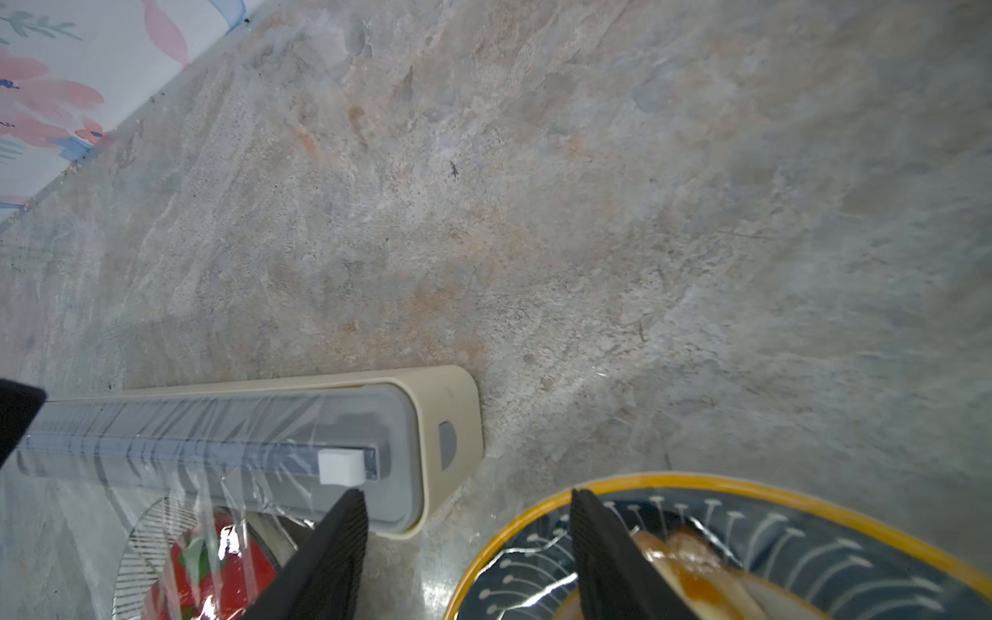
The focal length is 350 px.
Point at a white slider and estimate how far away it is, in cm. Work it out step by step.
Pixel: (338, 466)
Edges: (319, 468), (365, 468)
Apparent span = 365 - 319 = 46 px
Actual span ≈ 1.9 cm
Distance from the camera = focal length × actual span / apparent span = 350 × 1.9 / 46 = 14.5 cm
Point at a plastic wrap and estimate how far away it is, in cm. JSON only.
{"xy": [161, 471], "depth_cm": 17.8}
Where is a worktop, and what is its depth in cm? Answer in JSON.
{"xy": [590, 214], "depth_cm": 16.0}
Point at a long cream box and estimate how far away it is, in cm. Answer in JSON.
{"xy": [462, 407], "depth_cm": 16.1}
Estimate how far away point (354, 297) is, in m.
0.220
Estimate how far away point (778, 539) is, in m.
0.109
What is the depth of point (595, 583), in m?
0.077
